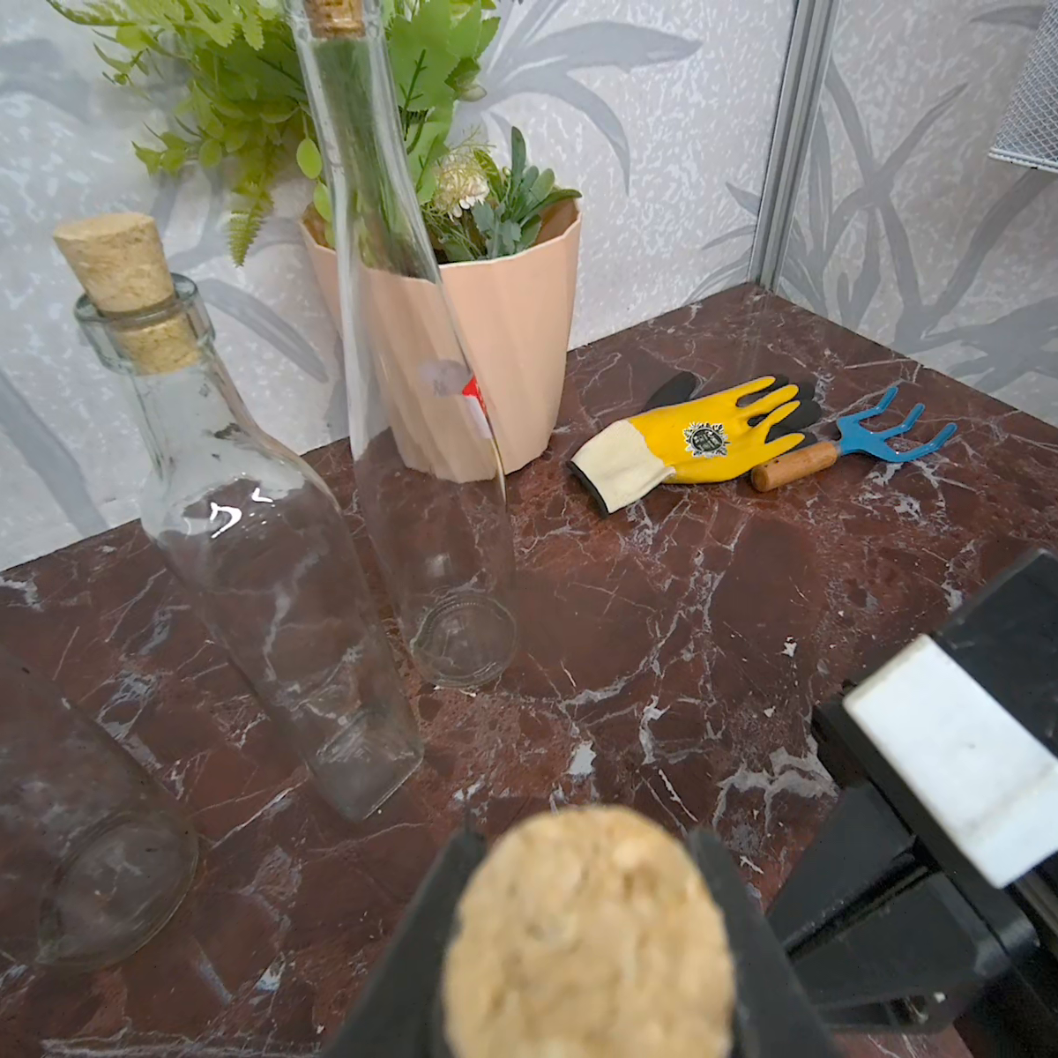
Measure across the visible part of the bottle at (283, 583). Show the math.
Actual size ≈ 26.6 cm
Edge pixels: (57, 232), (408, 776)
Size in pixels = √((408 - 57)² + (776 - 232)²) = 647 px
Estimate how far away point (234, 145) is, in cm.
38.8
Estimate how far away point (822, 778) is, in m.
0.339
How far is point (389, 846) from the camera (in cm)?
31.2
